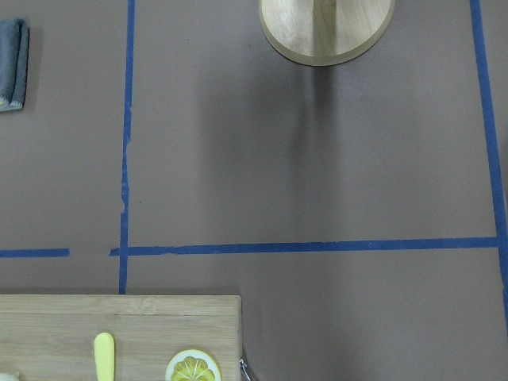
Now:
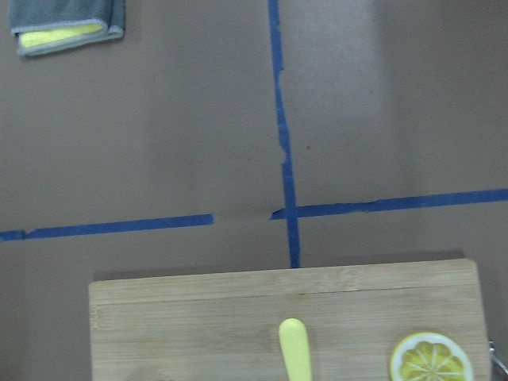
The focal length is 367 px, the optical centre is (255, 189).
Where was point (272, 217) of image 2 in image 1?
[110, 253]
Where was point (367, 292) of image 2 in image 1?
[160, 316]
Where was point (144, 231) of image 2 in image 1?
[21, 258]
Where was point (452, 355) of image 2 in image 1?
[207, 368]
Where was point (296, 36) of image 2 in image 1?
[141, 116]
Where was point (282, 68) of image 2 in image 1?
[129, 140]
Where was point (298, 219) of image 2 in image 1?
[128, 256]
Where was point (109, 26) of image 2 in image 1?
[10, 101]
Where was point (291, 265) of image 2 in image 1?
[119, 291]
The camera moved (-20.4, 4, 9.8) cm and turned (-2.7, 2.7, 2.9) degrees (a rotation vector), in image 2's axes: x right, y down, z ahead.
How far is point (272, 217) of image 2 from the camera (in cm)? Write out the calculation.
Same point in image 1: (110, 253)
Lens distortion: small
With the camera's turn undone = (110, 253) rotated by (2.7, -2.7, -2.9) degrees = (94, 244)
Disparity in x = 94 - 272 = -178 px
Pixels from centre = 94 - 255 = -161 px
Depth = (focal length · move right - pixels from centre · move ahead) / disparity = (367 · (-20.4) - (-161) · 9.8) / (-178) = (-7486.8 - (-1577.8)) / (-178) = -5909 / (-178) = 33.2 cm
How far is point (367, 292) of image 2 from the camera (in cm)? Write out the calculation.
Same point in image 1: (160, 316)
Lens distortion: small
With the camera's turn undone = (160, 316) rotated by (2.7, -2.7, -2.9) degrees = (149, 303)
Disparity in x = 149 - 367 = -218 px
Pixels from centre = 149 - 255 = -106 px
Depth = (focal length · move right - pixels from centre · move ahead) / disparity = (367 · (-20.4) - (-106) · 9.8) / (-218) = (-7486.8 - (-1038.8)) / (-218) = -6448 / (-218) = 29.6 cm
